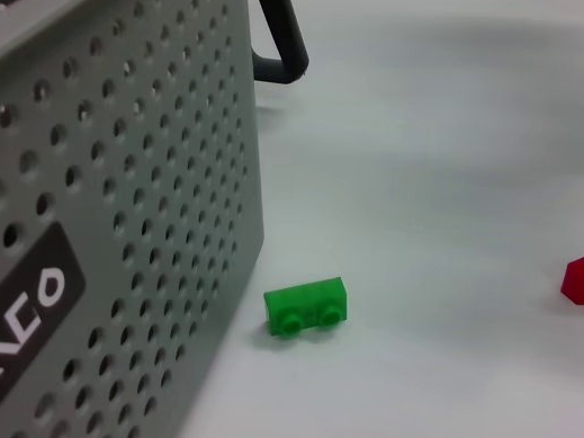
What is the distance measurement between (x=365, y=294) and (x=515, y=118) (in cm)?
16.1

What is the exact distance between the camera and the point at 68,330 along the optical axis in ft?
0.51

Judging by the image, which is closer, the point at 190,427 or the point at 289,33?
the point at 190,427

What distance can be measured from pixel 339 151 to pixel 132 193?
20.9 centimetres

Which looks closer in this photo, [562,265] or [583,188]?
[562,265]

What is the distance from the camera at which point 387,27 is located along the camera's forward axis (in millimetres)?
488

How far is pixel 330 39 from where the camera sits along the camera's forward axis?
47.9 centimetres

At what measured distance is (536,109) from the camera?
0.39 metres

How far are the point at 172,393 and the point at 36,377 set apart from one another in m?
0.07

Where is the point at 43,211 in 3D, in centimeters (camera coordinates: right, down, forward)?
(-5.1, -0.2, 14.2)

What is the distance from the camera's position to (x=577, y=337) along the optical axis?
10.21 inches

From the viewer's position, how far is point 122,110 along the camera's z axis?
0.16 meters

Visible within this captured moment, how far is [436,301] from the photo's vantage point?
27.9cm

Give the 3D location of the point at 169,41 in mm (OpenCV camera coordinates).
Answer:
(-32, -47, 183)

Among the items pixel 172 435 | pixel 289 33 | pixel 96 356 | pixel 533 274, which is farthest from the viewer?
pixel 289 33

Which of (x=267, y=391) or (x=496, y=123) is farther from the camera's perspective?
(x=496, y=123)

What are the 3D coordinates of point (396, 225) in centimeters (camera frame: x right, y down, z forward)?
(4.9, 0.3, 31.8)

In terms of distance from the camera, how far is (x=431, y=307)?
27.6 centimetres

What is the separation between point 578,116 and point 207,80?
0.820 ft

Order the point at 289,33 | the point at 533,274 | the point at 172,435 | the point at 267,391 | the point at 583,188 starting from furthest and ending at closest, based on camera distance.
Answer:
the point at 289,33
the point at 583,188
the point at 533,274
the point at 267,391
the point at 172,435

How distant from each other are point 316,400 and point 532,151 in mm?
190

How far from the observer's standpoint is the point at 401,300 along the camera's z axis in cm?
28.1

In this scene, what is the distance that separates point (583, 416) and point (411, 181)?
0.477ft
